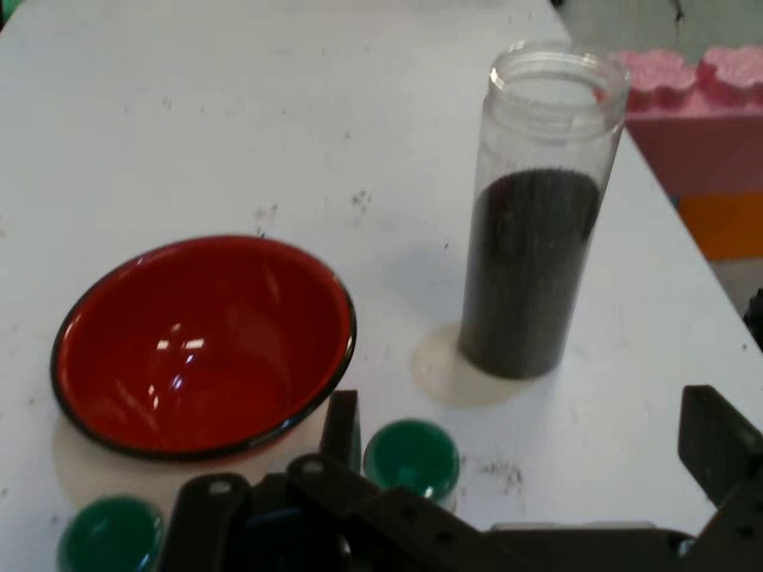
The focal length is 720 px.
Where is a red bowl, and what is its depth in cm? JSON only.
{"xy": [208, 344], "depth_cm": 43.5}
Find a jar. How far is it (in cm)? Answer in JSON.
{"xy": [544, 244], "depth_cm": 35.4}
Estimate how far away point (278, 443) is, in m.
0.397
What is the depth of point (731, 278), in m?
1.297
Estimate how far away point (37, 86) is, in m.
0.689
